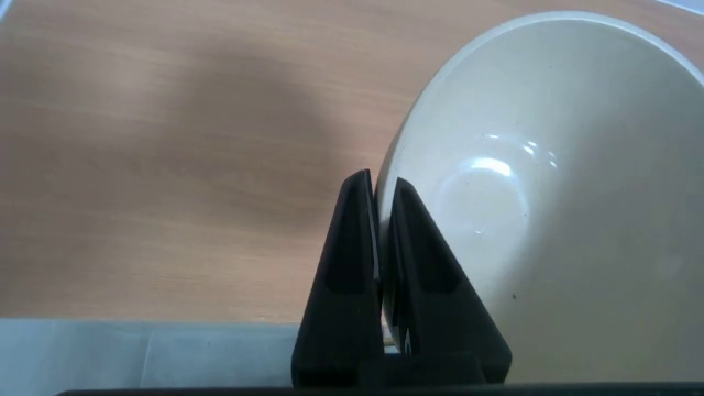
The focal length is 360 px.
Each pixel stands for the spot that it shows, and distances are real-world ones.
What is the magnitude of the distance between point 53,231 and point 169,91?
0.420 ft

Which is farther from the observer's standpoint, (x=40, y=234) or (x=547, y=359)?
(x=40, y=234)

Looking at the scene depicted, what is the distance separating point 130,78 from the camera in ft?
0.885

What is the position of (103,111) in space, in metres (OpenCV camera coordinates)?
(-0.175, -0.065, 0.251)

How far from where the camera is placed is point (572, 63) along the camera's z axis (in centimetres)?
13.3

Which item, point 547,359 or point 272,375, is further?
point 272,375

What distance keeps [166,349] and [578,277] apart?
94.1 centimetres

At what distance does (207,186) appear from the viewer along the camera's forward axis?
9.89 inches

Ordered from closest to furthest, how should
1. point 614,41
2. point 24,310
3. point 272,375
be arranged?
1. point 614,41
2. point 24,310
3. point 272,375

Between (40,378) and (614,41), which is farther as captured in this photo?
(40,378)

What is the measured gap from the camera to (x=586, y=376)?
0.133 m

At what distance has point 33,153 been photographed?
22.4 cm

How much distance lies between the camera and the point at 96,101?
9.95 inches

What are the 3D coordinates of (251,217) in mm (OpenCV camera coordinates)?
(-69, 10, 251)

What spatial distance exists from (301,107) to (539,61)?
0.215 metres

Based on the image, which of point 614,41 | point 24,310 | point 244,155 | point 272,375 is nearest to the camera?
point 614,41

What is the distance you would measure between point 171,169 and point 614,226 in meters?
0.260

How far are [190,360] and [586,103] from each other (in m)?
0.967

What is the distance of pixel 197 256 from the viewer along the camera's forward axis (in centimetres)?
22.8

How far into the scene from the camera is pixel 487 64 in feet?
0.414

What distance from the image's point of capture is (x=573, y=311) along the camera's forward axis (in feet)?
0.496

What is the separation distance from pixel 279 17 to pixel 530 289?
334 millimetres

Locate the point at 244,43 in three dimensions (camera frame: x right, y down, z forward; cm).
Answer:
(-9.6, -14.5, 32.4)
